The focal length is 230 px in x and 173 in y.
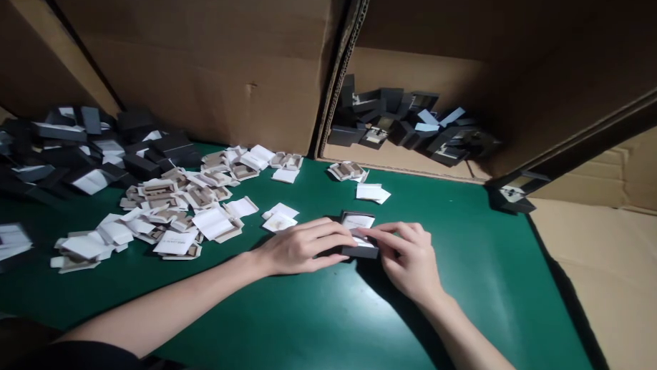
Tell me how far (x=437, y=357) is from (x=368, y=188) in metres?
0.308

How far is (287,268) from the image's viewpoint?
257 mm

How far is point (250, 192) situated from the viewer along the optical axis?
1.223ft

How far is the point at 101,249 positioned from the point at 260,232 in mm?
200

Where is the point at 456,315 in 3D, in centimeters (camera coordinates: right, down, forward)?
(13.9, 19.0, 25.6)

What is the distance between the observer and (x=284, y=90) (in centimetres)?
33.5

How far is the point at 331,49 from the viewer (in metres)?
0.293

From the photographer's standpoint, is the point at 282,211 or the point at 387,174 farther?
the point at 387,174

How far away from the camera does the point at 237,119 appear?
1.255 feet

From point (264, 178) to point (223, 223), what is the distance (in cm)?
13.9

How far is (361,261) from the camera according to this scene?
31.0 cm

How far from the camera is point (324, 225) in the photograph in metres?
0.274

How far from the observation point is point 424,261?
276mm

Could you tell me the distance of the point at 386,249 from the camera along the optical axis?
0.300 meters

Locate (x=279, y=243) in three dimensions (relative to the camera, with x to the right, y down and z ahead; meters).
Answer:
(-0.061, 0.097, 0.266)

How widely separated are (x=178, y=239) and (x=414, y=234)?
0.308m

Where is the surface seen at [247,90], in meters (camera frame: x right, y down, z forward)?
(-0.121, -0.184, 0.336)

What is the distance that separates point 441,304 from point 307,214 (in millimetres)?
221

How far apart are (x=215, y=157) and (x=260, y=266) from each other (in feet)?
0.888

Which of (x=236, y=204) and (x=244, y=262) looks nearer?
(x=244, y=262)
